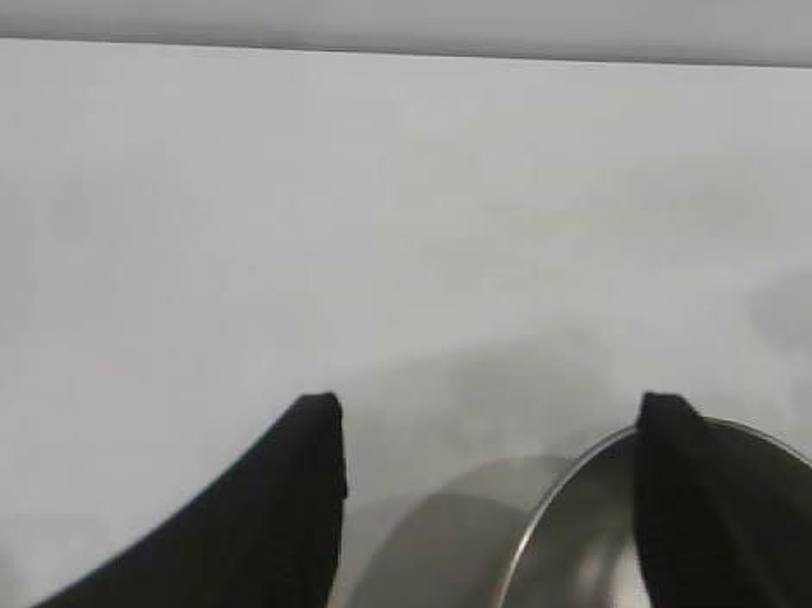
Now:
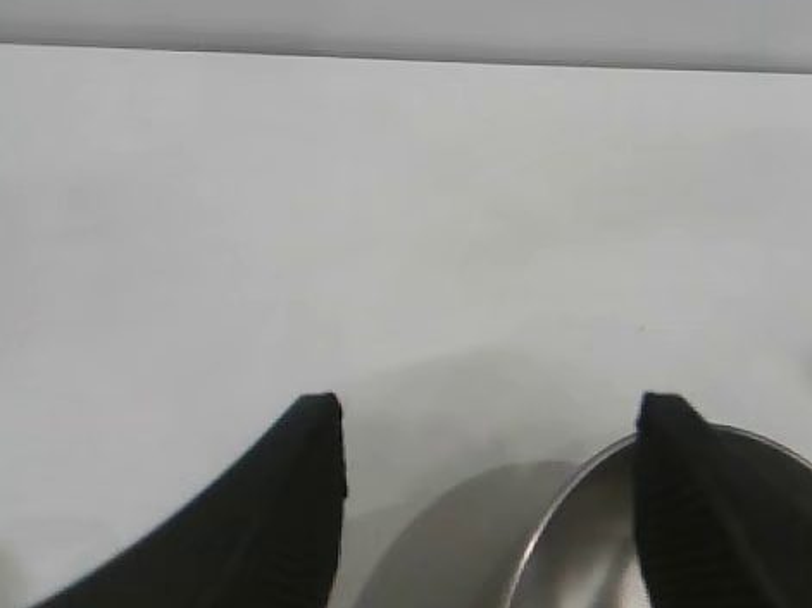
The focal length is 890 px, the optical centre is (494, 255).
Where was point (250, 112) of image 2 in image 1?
[244, 107]
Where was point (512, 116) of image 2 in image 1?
[506, 110]
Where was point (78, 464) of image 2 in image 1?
[72, 460]
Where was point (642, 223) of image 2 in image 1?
[636, 217]
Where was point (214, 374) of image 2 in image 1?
[208, 370]
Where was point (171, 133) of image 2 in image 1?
[164, 128]
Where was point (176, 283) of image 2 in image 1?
[170, 279]
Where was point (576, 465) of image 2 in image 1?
[571, 459]
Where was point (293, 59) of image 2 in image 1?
[287, 54]
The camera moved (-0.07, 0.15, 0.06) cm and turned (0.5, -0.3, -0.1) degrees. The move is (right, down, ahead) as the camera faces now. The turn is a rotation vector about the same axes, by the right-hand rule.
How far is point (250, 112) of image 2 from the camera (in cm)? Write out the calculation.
In image 1: (244, 107)
Lens distortion: small
Without the rotation = (244, 107) rotated by (-0.5, 0.3, 0.1) degrees = (250, 115)
Parallax in y = 115 - 112 = 3 px, too small to triangulate
Depth by eye ≈ 39.7 cm
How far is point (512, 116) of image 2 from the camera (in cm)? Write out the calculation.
In image 1: (506, 110)
Lens distortion: small
Without the rotation = (506, 110) rotated by (-0.5, 0.3, 0.1) degrees = (511, 118)
Parallax in y = 118 - 116 = 2 px, too small to triangulate
Depth by eye ≈ 48.5 cm
